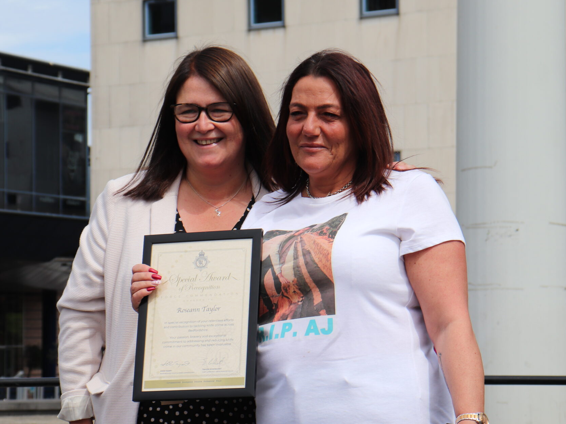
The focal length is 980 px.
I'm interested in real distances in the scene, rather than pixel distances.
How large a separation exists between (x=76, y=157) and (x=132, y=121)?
17.5 m

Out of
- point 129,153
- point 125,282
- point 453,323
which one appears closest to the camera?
point 453,323

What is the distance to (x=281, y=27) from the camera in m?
27.0

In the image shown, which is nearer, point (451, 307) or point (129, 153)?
point (451, 307)

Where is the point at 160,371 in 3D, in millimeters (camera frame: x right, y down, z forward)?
(-312, 405, 2493)

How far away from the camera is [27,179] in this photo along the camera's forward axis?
43.2 meters

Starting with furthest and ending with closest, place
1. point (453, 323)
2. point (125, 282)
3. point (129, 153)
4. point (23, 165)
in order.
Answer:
point (23, 165)
point (129, 153)
point (125, 282)
point (453, 323)

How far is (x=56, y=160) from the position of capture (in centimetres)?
4450

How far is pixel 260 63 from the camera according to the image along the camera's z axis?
27.3 m

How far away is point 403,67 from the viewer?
26.0 meters

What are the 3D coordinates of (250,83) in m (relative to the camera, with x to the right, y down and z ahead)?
(-0.09, -0.37, 2.81)

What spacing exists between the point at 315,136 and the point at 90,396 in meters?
1.01

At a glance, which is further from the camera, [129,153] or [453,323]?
[129,153]

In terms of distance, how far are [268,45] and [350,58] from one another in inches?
989

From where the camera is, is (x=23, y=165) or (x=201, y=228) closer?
(x=201, y=228)

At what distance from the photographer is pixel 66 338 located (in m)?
2.82

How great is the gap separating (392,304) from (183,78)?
954mm

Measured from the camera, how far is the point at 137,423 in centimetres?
270

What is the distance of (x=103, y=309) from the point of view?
2853 millimetres

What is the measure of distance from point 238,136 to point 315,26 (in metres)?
24.4

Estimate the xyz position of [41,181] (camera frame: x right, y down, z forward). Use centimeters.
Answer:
(-1075, -138, 4380)

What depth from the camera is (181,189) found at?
9.73ft

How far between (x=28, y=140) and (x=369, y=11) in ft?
70.9
